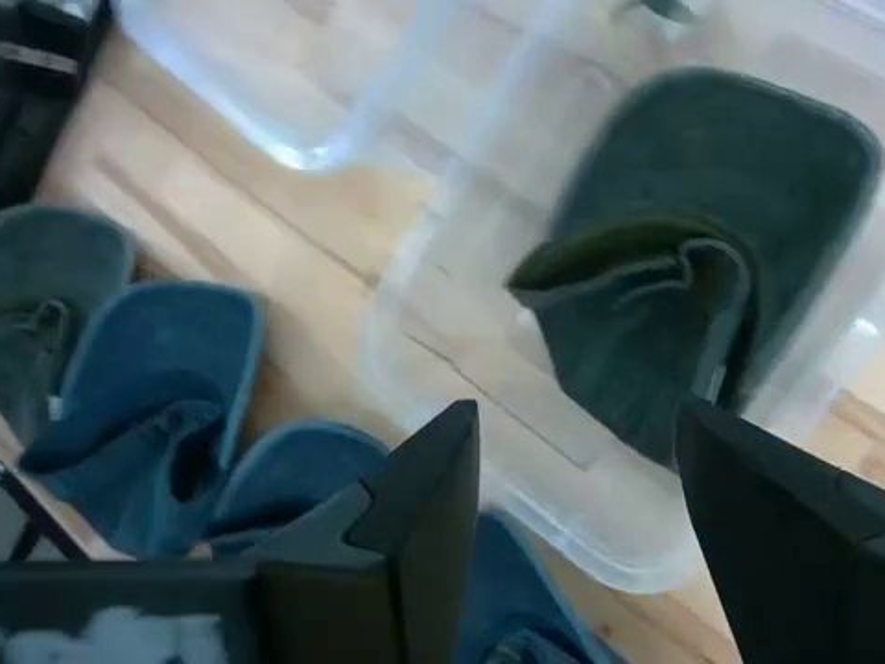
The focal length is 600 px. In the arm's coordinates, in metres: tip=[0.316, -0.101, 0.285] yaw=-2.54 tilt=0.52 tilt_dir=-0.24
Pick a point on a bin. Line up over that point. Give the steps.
Bin: pixel (498, 415)
Where the gripper would land: (697, 376)
Offset right in the image ≈ -0.144 m
Offset up in the image ≈ -0.036 m
Image right, in the arm's axes = (cos(yaw), sin(yaw)) = (cos(-2.54), sin(-2.54)) = (-0.824, -0.566)
Image up, in the arm's axes = (-sin(yaw), cos(yaw)) = (0.566, -0.824)
Move = offset right × image right + offset up × image up = -0.144 × (-0.824, -0.566) + (-0.036) × (0.566, -0.824) = (0.098, 0.111) m
Goal = tip + move = (0.316, -0.101) + (0.098, 0.111) = (0.414, 0.010) m
Distance to move = √(0.098² + 0.111²) = 0.148 m
Lined up before moving (within 0.02 m)? 0.148 ≥ 0.02, so no
